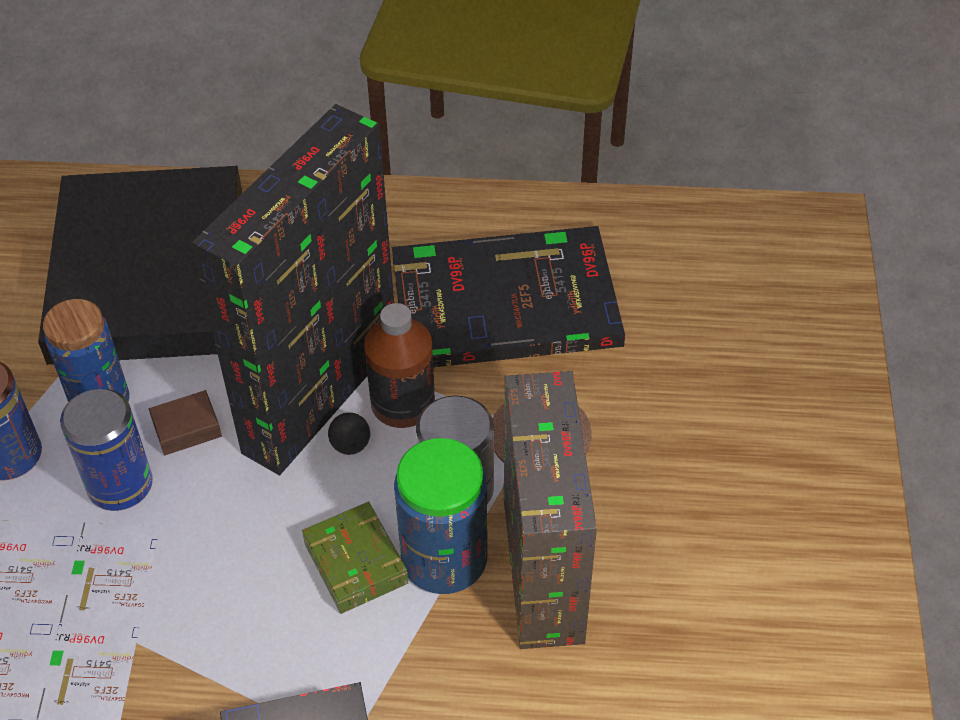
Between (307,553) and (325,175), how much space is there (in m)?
0.375

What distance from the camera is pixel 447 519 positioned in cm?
131.5

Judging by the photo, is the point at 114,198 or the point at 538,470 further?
the point at 114,198

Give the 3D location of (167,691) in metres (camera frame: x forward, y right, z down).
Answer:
(1.361, -0.285, 0.302)

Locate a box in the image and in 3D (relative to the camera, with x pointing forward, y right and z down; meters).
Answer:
[547,509], at (1.237, 0.056, 0.124)

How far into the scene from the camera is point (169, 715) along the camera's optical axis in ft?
4.418

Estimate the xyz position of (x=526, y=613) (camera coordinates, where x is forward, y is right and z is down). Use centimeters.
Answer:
(133.0, 4.1, 22.6)

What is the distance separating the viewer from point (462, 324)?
159.9cm

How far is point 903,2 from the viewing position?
332.7cm

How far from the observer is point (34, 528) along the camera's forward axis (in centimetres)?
146.9

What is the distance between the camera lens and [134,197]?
1.691 meters

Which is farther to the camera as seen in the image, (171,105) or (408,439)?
(171,105)

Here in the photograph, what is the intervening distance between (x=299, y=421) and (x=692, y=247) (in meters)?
0.504

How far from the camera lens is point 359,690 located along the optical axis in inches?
50.38

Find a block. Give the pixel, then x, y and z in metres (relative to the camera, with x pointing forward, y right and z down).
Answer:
(185, 422), at (1.516, -0.299, 0.063)

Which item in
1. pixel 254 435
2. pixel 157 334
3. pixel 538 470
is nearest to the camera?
pixel 538 470

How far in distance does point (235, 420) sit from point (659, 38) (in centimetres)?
204.2

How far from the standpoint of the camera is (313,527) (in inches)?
56.44

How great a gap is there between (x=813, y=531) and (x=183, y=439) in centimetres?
63.4
